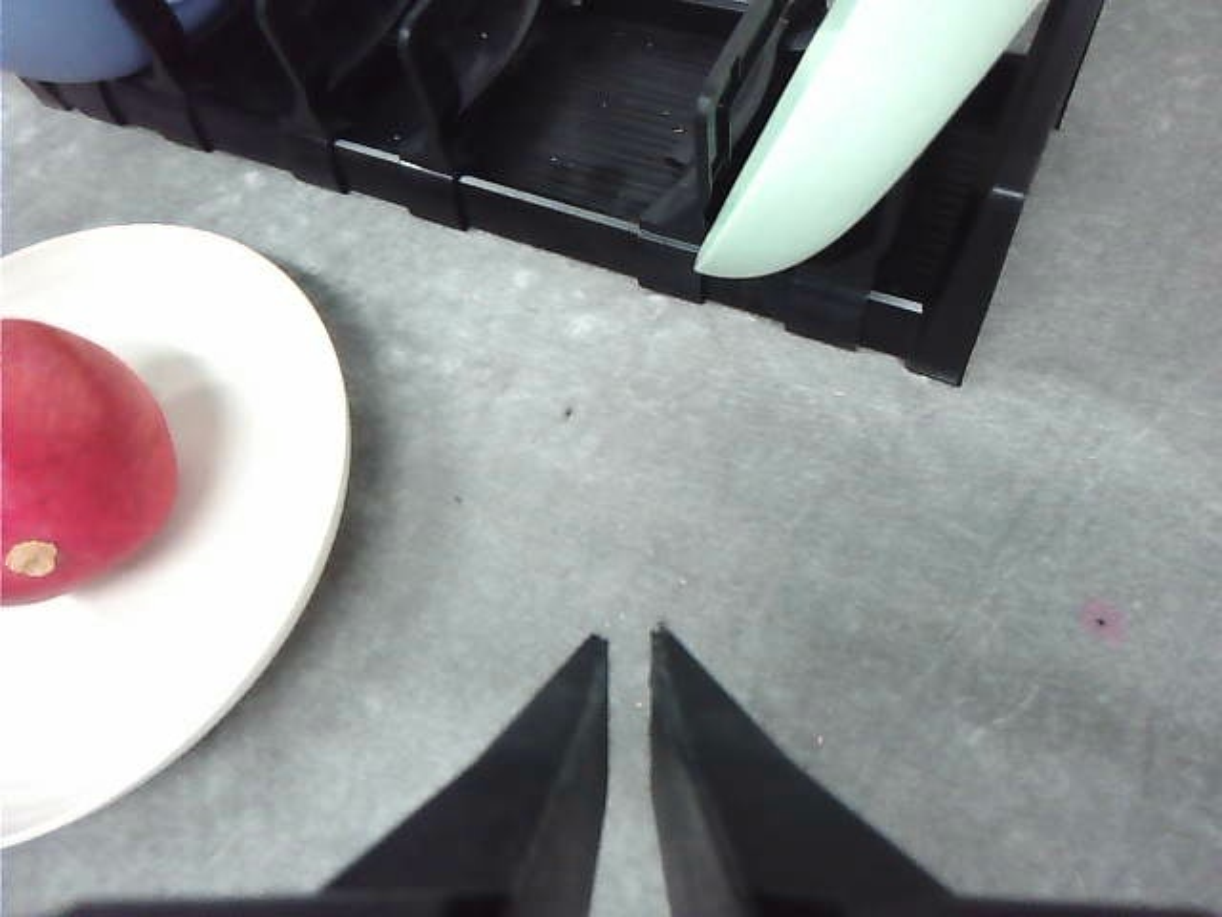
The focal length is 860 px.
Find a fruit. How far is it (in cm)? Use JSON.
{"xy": [71, 461], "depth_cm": 22.3}
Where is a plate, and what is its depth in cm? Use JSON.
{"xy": [268, 476], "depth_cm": 27.6}
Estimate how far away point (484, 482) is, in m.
0.26
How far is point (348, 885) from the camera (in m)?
0.07
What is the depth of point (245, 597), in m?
0.25
